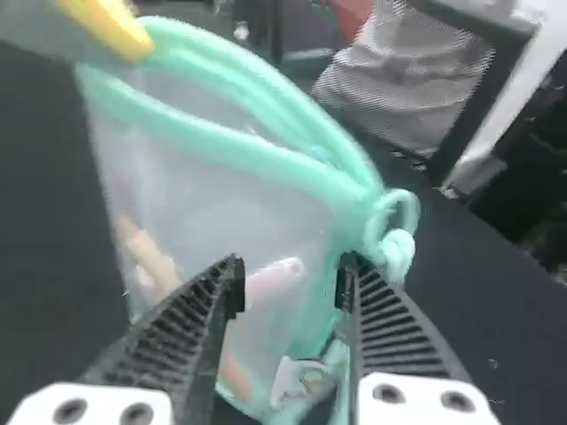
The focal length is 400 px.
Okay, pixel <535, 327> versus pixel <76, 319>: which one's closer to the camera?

Pixel <76, 319>.

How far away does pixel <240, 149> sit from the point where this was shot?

About 140 mm.

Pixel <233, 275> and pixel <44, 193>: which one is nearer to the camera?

Pixel <233, 275>.

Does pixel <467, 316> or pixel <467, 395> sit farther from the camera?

Pixel <467, 316>.

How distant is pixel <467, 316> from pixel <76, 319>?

About 313 mm.

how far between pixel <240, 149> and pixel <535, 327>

About 351 mm.

